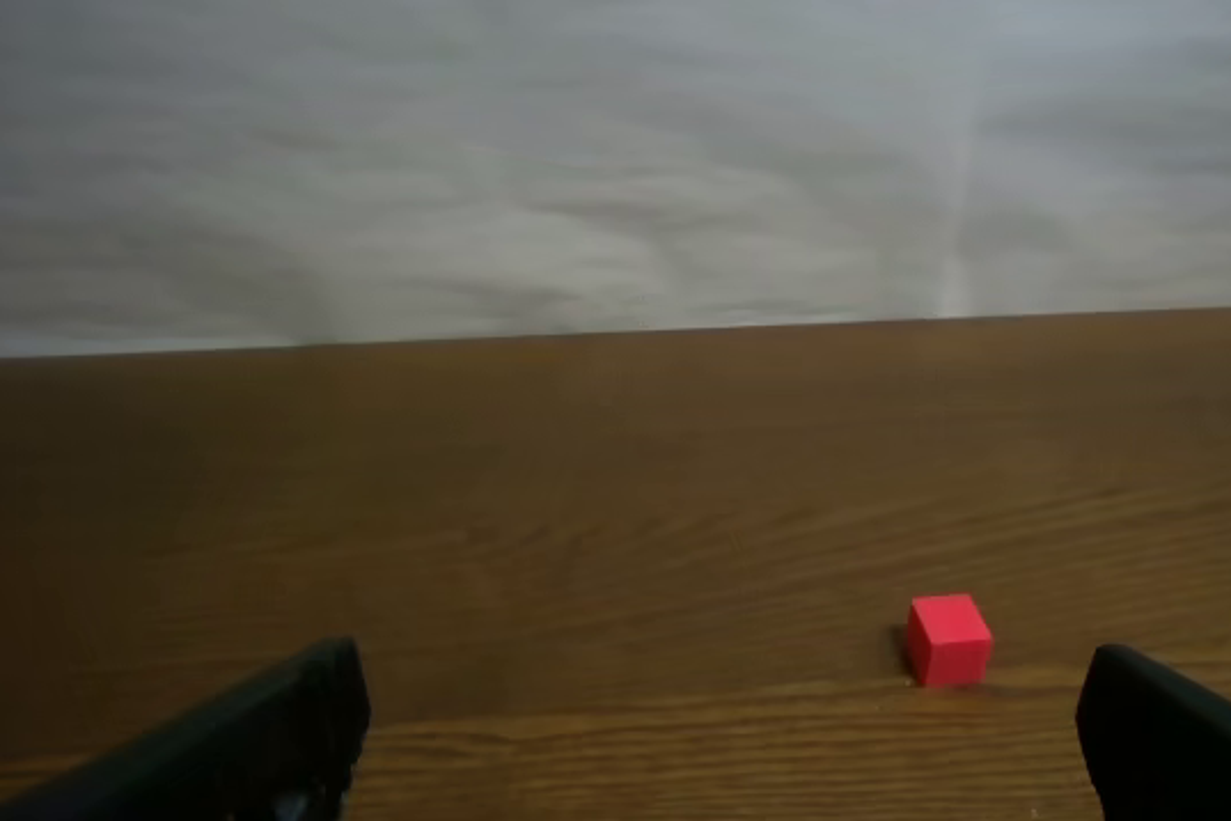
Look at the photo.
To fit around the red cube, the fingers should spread 3 cm.
